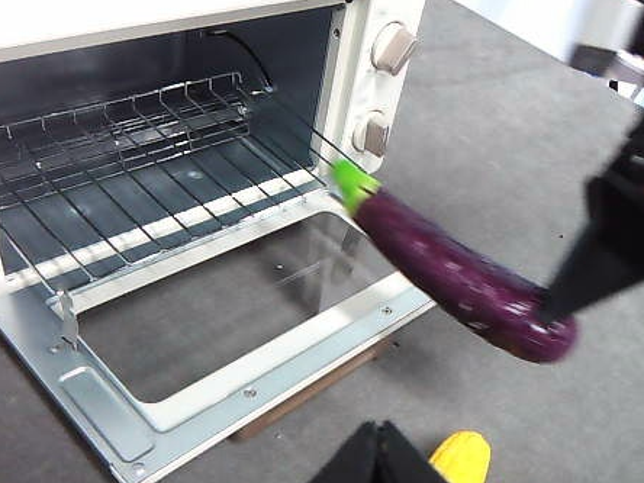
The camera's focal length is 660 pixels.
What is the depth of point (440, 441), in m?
0.45
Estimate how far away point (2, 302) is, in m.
0.41
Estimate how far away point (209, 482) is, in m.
0.40
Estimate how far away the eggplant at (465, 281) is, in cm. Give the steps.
Real size ~ 16.2 cm
Edge pixels: (342, 200), (568, 350)
Size in pixels = sqrt((568 - 342)**2 + (350 - 200)**2) = 271 px
Distance from the camera = focal length * real size / size in pixels = 660 * 16.2 / 271 = 39.5 cm
